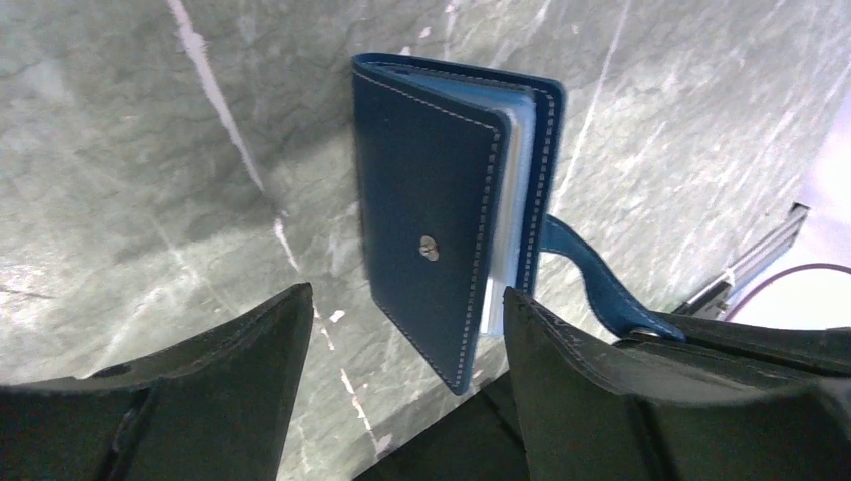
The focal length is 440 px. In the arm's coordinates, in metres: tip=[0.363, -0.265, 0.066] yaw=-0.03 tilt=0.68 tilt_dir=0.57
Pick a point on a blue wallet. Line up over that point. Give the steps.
Blue wallet: at (459, 122)
Going straight down, the gripper lands at: (342, 231)
Gap right in the image ≈ 0.012 m
Gap up in the image ≈ 0.059 m
Image right, in the arm's axes = (cos(yaw), sin(yaw)) = (cos(-0.03), sin(-0.03)) = (1.000, -0.030)
Image up, in the arm's axes = (-sin(yaw), cos(yaw)) = (0.030, 1.000)
Move = gap right · image right + gap up · image up = 0.012 · (1.000, -0.030) + 0.059 · (0.030, 1.000) = (0.014, 0.059) m
Target = tip + move = (0.363, -0.265) + (0.014, 0.059) = (0.377, -0.206) m
Distance to move = √(0.014² + 0.059²) = 0.061 m
Already lined up (within 0.02 m)? 0.061 ≥ 0.02, so no
